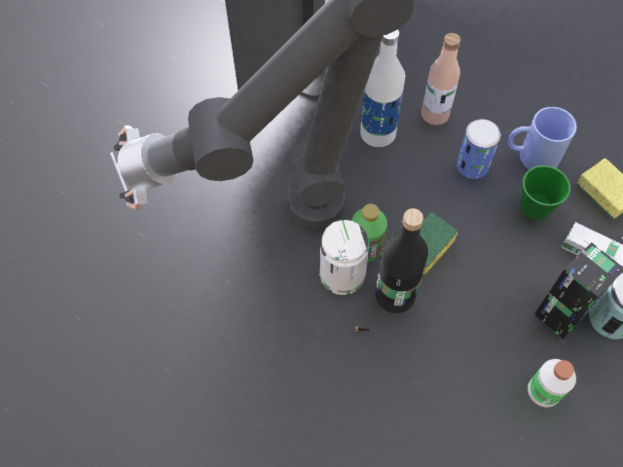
Compared to the bottle @ (x=402, y=265), how much farther from the lens is the sponge @ (x=604, y=187)? Measure in cm. Say it as you would aloud. Twenty-five centimetres.
farther from camera: the box @ (x=578, y=290) or point (x=216, y=16)? Point (x=216, y=16).
Checking: how far is point (x=383, y=71) from my camera right now? Measure in cm. Say it as you would aloud. One hundred forty-one centimetres.
Which is nearest the camera out of point (x=598, y=285) and point (x=393, y=17)? Point (x=393, y=17).
please estimate depth for point (x=144, y=454)
Measure in cm. Say it as you would aloud. One hundred thirty centimetres.
Camera distance of point (x=353, y=197)? Measure in cm. Say it as you would aloud. One hundred fifty-four centimetres.
Can you measure the box @ (x=578, y=290) to the bottle @ (x=402, y=265)? Measure in cm. Say it as you would aloud. Twenty-nine centimetres.
